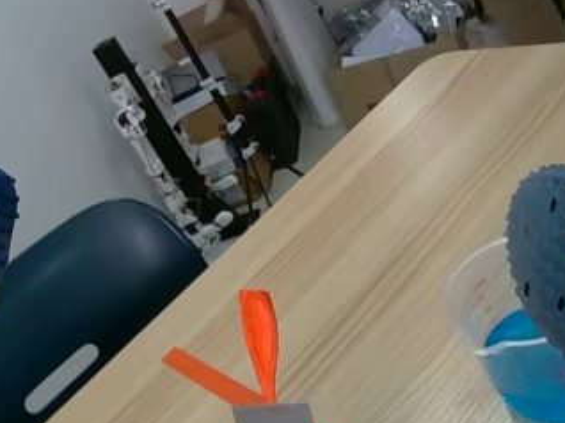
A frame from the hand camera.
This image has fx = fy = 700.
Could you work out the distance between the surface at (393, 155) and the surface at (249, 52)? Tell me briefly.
About 1.8 m.
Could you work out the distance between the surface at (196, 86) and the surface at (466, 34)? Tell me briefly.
About 0.9 m.
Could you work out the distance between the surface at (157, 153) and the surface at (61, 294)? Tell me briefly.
About 1.2 m.
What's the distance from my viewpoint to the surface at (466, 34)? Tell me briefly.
It's about 2.2 m away.
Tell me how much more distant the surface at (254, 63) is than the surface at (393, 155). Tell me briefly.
By about 1.7 m.
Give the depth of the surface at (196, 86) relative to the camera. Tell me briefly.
About 2.5 m from the camera.
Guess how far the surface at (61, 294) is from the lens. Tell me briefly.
I'd estimate 0.8 m.
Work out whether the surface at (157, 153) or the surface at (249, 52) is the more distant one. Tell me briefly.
It's the surface at (249, 52).
